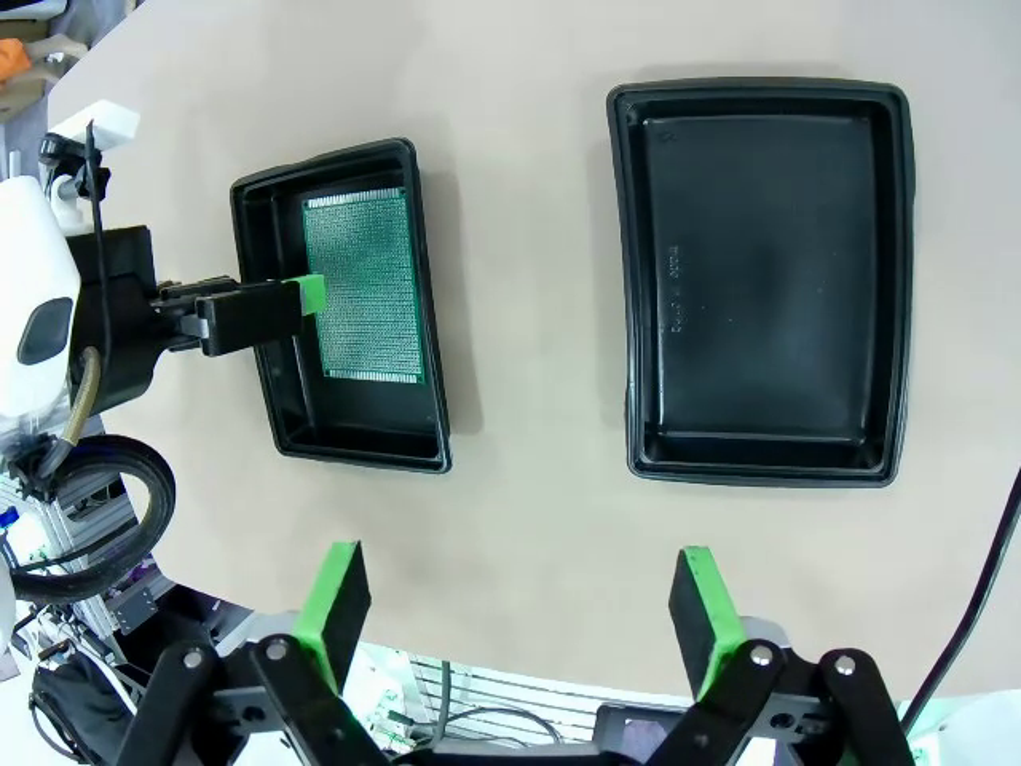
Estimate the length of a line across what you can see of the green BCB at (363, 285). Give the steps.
Real span: about 11.9 cm
Edge pixels: (352, 193), (375, 380)
Apparent span = sqrt((375 - 352)^2 + (380 - 193)^2) = 188 px
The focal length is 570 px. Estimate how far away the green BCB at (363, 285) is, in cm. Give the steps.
Distance from the camera = focal length * real span / apparent span = 570 * 11.9 / 188 = 36.1 cm
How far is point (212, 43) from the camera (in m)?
0.32
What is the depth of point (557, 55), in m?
0.26
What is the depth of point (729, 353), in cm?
27.5
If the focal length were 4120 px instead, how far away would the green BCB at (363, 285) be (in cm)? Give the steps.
Distance from the camera = focal length * real span / apparent span = 4120 * 11.9 / 188 = 260.8 cm
